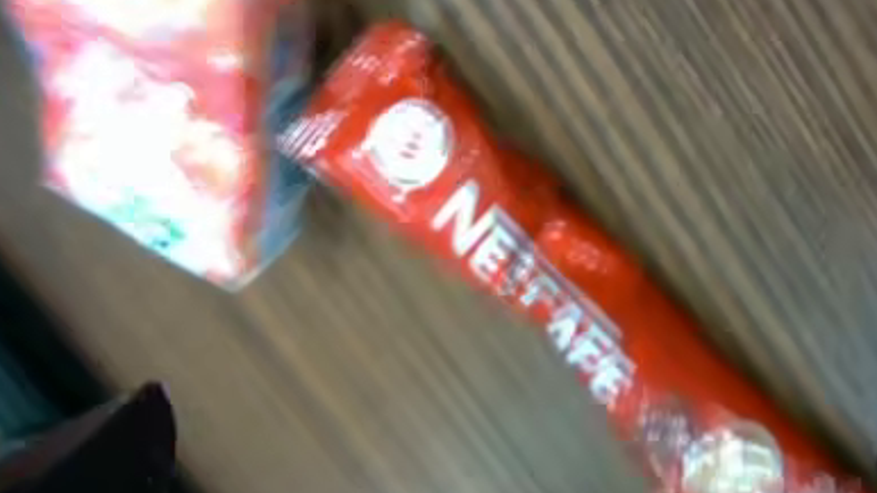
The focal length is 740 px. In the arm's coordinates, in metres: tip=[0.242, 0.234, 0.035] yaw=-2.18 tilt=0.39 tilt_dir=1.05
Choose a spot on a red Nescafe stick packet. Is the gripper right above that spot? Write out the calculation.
Red Nescafe stick packet: pixel (557, 321)
Going straight down, the gripper lands at: (632, 234)
Gap right in the picture ~ -0.010 m
Gap up in the picture ~ -0.014 m
Picture right, in the arm's axes = (cos(yaw), sin(yaw)) = (cos(-2.18), sin(-2.18)) = (-0.572, -0.820)
Picture up, in the arm's axes = (-sin(yaw), cos(yaw)) = (0.820, -0.572)
Move = gap right * picture right + gap up * picture up = -0.010 * (-0.572, -0.820) + (-0.014) * (0.820, -0.572) = (-0.006, 0.016) m
New position = tip + move = (0.242, 0.234) + (-0.006, 0.016) = (0.236, 0.250) m
Length of the move = sqrt((-0.006)**2 + 0.016**2) = 0.017 m
Lined up (within 0.02 m)? 0.017 < 0.02, so yes
